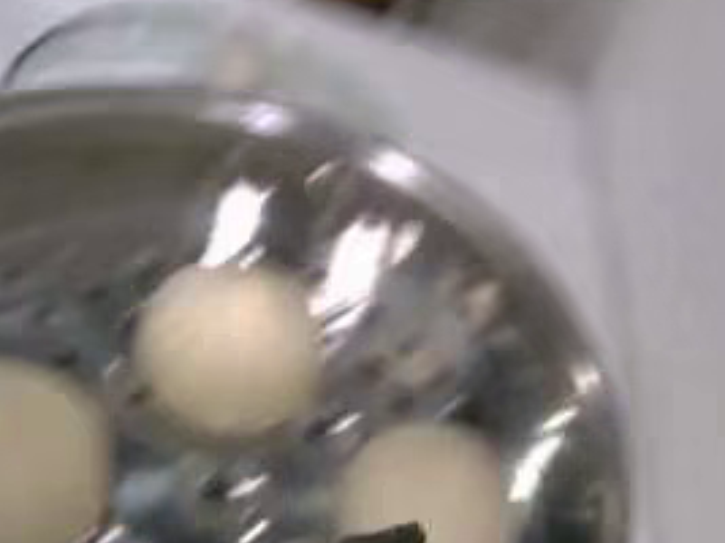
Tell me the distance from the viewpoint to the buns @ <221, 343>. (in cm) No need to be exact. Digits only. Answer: 37
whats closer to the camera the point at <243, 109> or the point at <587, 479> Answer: point at <587, 479>
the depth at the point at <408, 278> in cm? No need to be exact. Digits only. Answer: 44
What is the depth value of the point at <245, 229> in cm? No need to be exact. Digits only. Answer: 45
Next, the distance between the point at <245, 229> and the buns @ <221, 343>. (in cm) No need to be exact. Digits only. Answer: 10
